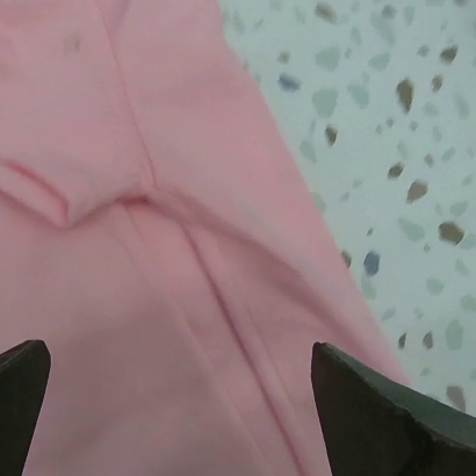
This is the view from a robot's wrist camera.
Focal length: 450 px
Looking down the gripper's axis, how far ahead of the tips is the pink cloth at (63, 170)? The pink cloth at (63, 170) is 121 millimeters ahead.
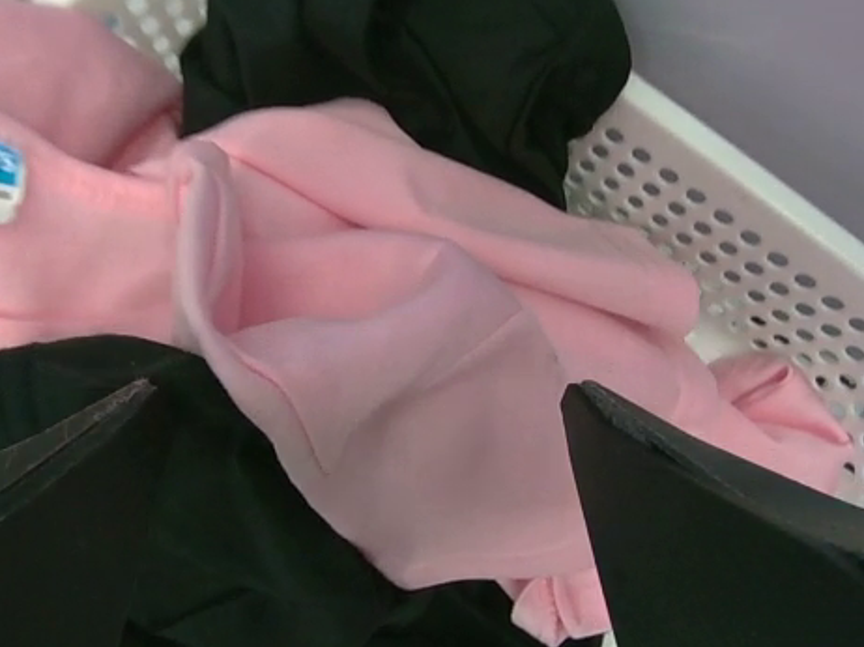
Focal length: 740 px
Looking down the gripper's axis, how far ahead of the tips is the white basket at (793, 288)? The white basket at (793, 288) is 88 millimeters ahead.
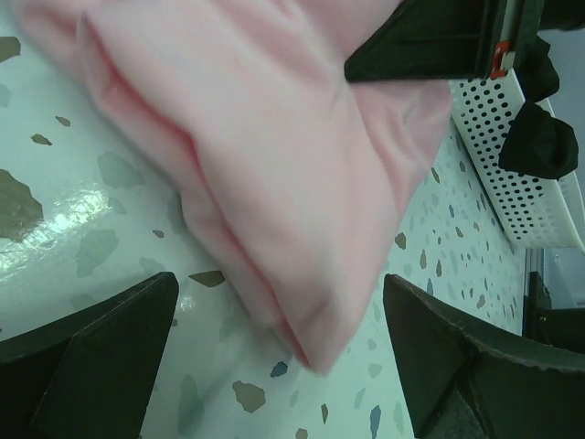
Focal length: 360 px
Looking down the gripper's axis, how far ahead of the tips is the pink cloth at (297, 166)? The pink cloth at (297, 166) is 55 millimeters ahead.
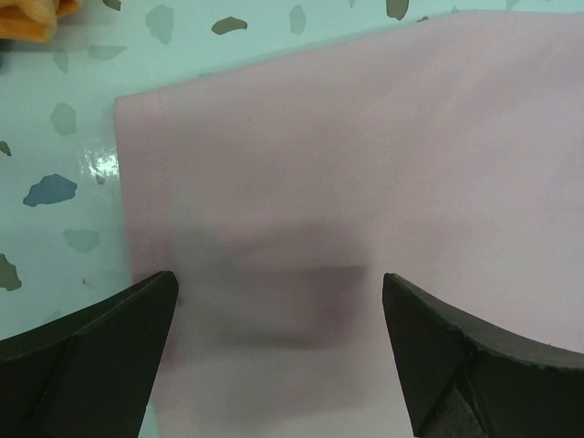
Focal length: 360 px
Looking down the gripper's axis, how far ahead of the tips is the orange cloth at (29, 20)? The orange cloth at (29, 20) is 44 millimeters ahead.
